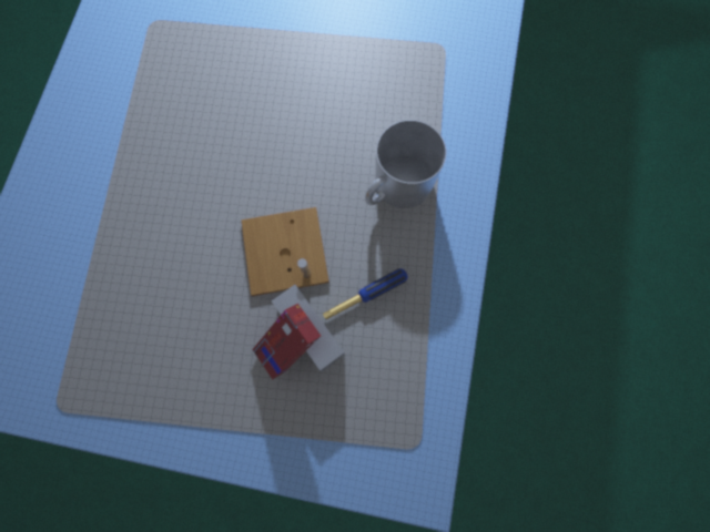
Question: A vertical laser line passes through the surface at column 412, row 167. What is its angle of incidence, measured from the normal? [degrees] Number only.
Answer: 0

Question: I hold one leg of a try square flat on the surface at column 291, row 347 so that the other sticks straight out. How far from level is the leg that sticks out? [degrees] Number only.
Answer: 39

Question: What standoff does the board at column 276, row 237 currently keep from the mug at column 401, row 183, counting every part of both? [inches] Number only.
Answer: 2.7

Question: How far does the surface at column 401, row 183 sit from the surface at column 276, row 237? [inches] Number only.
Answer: 7.0

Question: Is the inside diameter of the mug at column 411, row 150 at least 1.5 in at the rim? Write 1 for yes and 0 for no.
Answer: 1

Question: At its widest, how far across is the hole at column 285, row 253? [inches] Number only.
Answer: 0.6

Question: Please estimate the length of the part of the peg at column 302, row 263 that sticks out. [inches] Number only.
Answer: 2.2

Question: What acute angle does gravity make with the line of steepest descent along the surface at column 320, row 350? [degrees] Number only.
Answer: 90

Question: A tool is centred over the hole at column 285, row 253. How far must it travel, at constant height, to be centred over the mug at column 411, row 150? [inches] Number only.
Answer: 7.3

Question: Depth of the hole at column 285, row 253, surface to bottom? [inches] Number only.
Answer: 0.2

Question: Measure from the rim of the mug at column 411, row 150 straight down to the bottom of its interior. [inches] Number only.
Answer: 3.3

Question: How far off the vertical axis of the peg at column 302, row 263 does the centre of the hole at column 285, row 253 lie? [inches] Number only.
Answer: 1.6

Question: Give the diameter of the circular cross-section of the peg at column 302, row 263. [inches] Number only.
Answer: 0.4

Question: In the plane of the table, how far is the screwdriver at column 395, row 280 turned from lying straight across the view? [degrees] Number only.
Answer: 28

